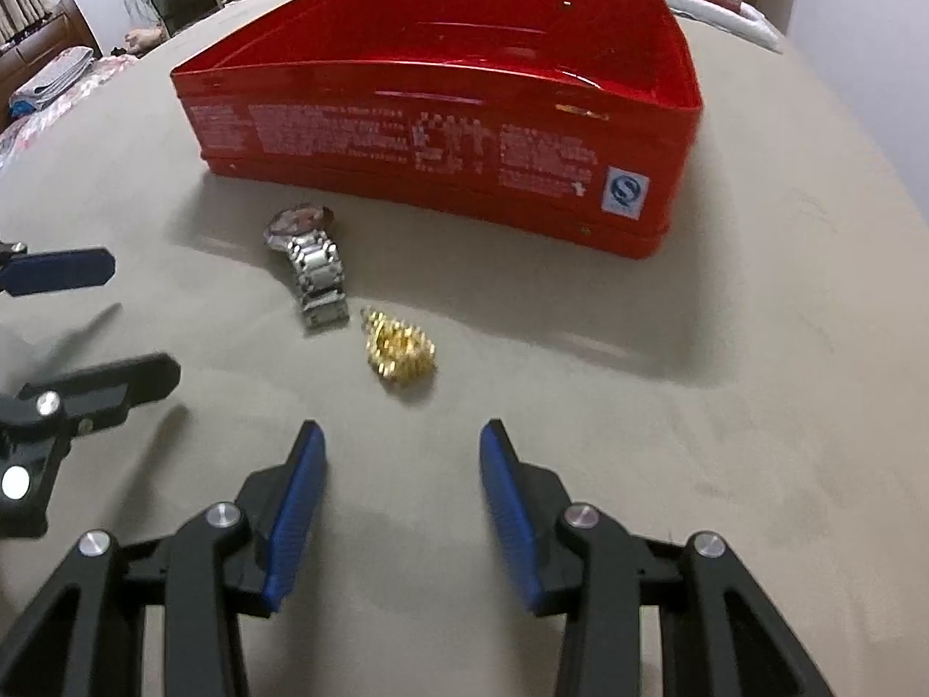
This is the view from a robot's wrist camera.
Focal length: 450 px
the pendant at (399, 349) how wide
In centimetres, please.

About 2.2 centimetres

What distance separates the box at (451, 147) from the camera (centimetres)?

About 15.9 centimetres

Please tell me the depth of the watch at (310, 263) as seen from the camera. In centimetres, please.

About 15.8 centimetres

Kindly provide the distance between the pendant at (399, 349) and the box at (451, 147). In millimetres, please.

About 79 millimetres

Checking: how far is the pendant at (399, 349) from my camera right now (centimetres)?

About 14.3 centimetres

